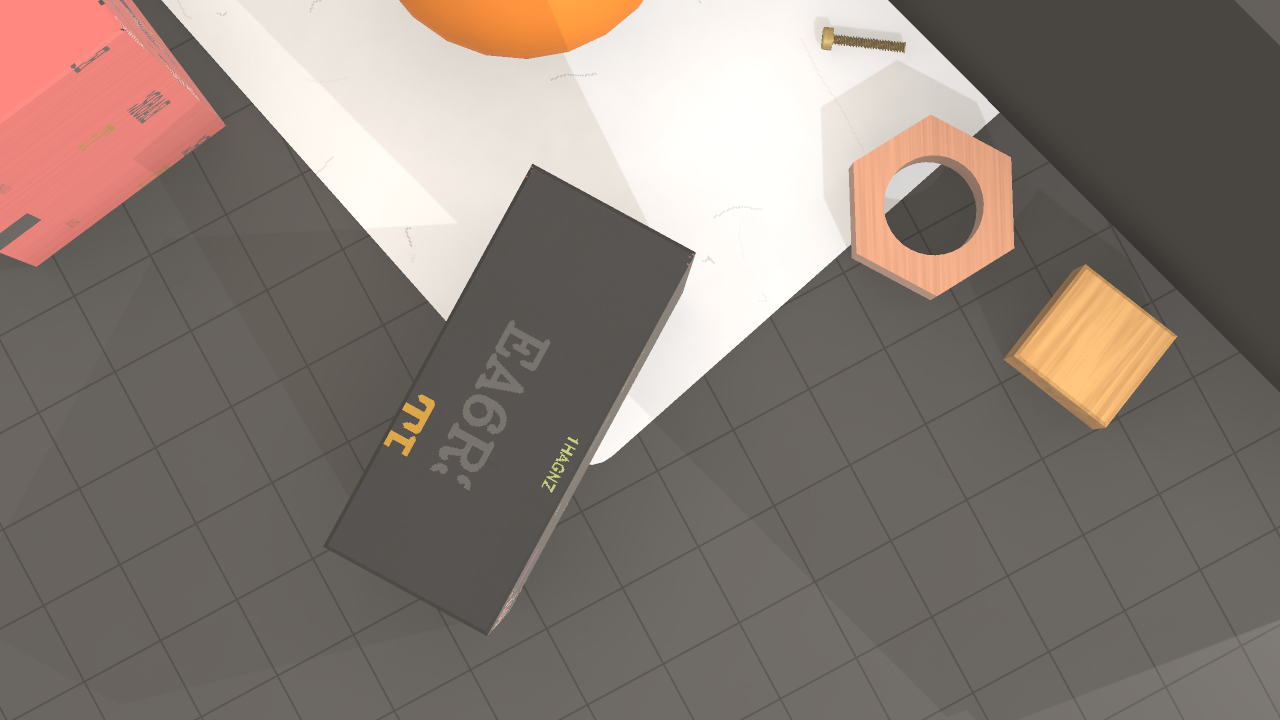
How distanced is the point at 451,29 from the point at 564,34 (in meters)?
0.027

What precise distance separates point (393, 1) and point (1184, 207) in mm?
218

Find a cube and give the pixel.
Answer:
[1090,347]

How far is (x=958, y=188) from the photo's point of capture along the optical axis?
1.003 meters

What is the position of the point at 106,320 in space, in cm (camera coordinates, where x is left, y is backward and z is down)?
(13.2, -100.0, -1.0)

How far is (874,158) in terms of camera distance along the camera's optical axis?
3.219ft

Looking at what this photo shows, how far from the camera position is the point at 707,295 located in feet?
3.282

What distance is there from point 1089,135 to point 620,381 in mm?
151

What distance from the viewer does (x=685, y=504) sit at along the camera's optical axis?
1.000 meters

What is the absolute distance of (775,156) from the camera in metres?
1.002

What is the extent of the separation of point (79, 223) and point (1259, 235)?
29.9 cm

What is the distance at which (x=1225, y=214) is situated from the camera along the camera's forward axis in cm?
86.2

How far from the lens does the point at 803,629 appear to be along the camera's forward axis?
0.999 metres

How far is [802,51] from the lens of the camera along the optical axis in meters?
1.003

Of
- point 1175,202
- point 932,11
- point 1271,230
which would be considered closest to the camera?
point 1271,230

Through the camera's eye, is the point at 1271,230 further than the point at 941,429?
No

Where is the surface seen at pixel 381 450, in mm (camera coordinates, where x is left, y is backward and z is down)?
(53, -829, 19)

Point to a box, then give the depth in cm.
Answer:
(512, 401), 83.0 cm
